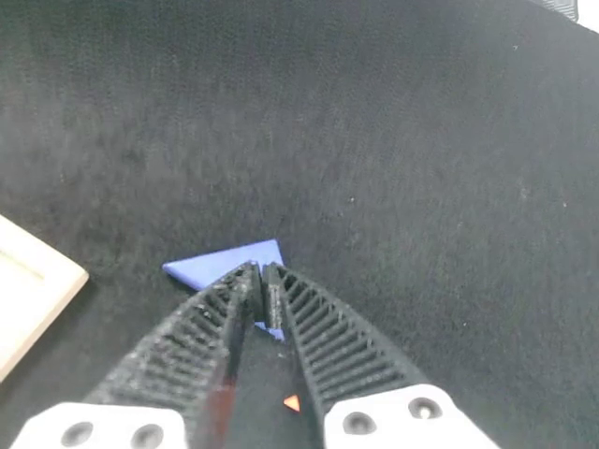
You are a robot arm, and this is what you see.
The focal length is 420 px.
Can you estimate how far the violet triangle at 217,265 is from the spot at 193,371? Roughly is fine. approximately 8 centimeters
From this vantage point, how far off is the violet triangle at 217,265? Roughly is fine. approximately 17 centimeters
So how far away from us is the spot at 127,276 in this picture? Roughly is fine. approximately 17 centimeters
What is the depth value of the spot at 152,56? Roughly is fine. approximately 22 centimeters
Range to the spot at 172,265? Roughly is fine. approximately 17 centimeters
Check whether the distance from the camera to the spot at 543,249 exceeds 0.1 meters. yes
